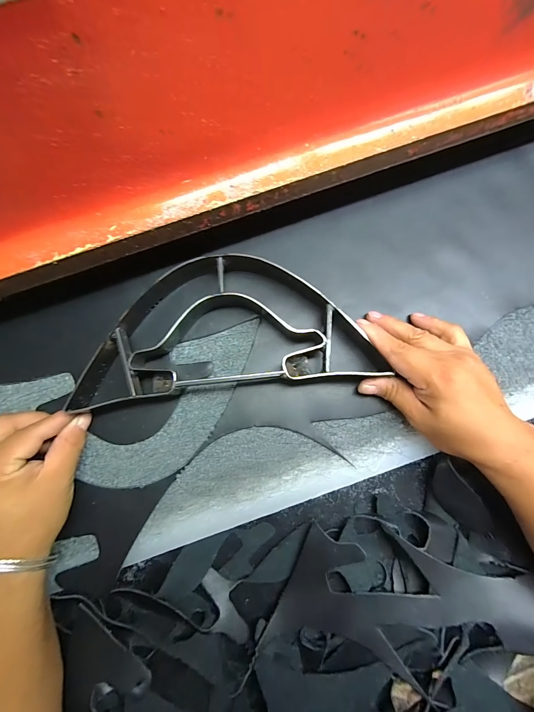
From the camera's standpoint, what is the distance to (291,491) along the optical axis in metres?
0.28

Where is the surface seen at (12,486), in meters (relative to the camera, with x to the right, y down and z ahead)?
(-0.182, 0.093, 0.220)

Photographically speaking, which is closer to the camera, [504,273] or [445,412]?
[445,412]

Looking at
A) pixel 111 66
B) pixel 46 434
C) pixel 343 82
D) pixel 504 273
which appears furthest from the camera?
pixel 504 273

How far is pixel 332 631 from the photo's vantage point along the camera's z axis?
26.3cm

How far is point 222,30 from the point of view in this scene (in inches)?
6.21

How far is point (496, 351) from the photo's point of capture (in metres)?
0.29

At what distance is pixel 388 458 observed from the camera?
27.9 centimetres

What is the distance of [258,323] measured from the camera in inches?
11.89

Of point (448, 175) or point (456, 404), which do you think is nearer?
point (456, 404)

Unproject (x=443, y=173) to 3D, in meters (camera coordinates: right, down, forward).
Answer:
(0.185, -0.192, 0.325)

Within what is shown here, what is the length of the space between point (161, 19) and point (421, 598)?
422 millimetres

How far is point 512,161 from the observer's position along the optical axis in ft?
1.05

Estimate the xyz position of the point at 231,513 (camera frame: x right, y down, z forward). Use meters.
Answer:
(-0.031, 0.139, 0.273)

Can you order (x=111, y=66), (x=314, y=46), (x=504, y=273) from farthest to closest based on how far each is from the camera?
(x=504, y=273), (x=314, y=46), (x=111, y=66)

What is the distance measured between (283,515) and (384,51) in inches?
14.70

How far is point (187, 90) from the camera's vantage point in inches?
7.06

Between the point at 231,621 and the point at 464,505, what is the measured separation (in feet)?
0.78

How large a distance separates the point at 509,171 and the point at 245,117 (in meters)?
0.29

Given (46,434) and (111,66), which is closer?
(111,66)

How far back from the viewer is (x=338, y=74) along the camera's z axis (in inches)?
7.98

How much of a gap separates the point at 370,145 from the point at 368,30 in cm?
7.8

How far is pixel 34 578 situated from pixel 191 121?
336mm
